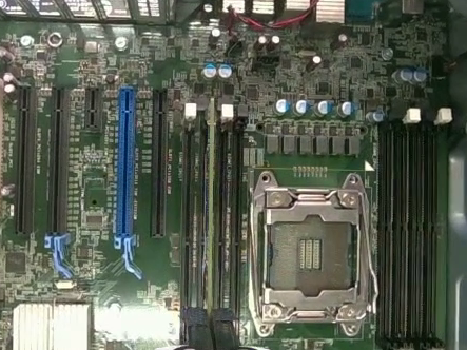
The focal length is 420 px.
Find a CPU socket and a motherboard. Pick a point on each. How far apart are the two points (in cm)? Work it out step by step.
CPU socket: at (311, 270), depth ≈ 26.0 cm
Motherboard: at (142, 175), depth ≈ 26.0 cm
Gap across the image ≈ 12.2 cm
Depth gap = 26.0 − 26.0 = 0.0 cm
Straight-line distance = √(gap across the image² + depth gap²) = √(12.2² + 0.0²) = 12.2 cm
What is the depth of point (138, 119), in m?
0.261
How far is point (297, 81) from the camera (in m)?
0.266
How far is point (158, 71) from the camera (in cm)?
26.3
